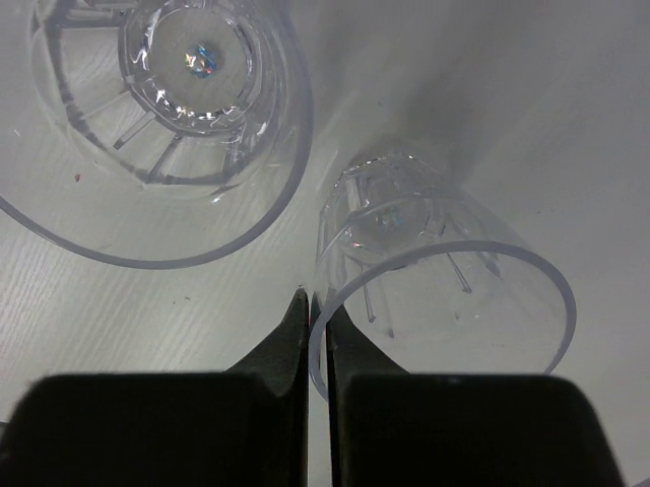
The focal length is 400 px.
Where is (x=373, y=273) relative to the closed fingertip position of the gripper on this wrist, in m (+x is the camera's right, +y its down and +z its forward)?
(0.027, -0.006, 0.054)

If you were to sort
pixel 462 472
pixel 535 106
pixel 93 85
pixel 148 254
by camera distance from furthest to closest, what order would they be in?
pixel 148 254 > pixel 535 106 > pixel 93 85 > pixel 462 472

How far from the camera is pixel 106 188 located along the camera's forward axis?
0.187 metres

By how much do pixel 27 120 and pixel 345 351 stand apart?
17.1 cm

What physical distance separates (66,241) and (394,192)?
0.168m

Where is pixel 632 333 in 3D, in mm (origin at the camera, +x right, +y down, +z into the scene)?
(218, 63, 277)

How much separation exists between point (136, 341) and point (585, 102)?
0.900ft

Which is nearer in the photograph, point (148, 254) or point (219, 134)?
point (219, 134)

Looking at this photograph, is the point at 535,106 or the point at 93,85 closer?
the point at 93,85

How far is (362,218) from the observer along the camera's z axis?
0.200 m

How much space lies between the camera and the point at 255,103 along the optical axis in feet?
0.566

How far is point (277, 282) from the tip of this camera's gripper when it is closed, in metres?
0.080

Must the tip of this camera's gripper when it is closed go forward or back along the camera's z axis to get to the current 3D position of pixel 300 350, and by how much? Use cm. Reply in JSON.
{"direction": "back", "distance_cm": 5.8}

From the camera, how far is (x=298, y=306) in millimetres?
125

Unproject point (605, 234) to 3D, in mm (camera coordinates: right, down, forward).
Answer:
(164, -6, 227)

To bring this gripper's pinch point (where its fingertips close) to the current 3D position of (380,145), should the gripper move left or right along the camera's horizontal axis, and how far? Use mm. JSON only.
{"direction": "right", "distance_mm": 29}

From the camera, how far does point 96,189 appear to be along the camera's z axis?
187 millimetres

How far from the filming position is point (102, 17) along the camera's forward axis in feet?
0.493

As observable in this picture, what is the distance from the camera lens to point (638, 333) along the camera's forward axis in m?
0.277

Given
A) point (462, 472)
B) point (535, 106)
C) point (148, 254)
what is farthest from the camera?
point (148, 254)

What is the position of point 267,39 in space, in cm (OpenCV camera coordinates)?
(-2.2, -8.3, 15.9)

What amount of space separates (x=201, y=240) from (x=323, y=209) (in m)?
0.066

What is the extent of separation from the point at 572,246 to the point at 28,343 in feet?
1.073

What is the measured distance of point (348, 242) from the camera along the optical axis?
20.4 centimetres

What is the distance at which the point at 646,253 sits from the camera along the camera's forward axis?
0.237 m

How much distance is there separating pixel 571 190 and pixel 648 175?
0.041 metres

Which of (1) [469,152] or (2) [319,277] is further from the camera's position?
(2) [319,277]
